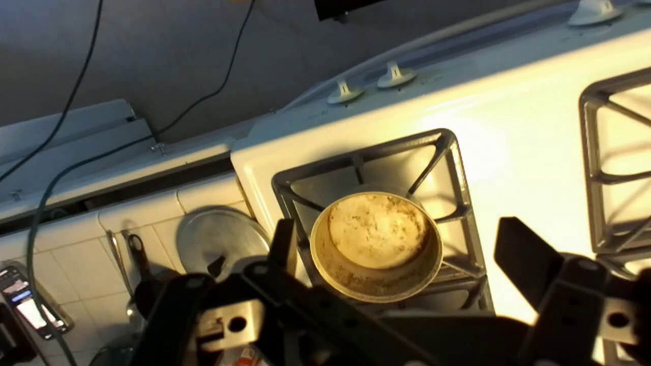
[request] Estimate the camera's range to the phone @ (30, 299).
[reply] 69cm
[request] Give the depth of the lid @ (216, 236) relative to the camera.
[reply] 56cm
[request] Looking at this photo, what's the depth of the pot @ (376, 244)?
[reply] 52cm
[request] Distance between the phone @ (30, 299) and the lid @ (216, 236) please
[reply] 42cm
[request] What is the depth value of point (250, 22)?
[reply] 137cm
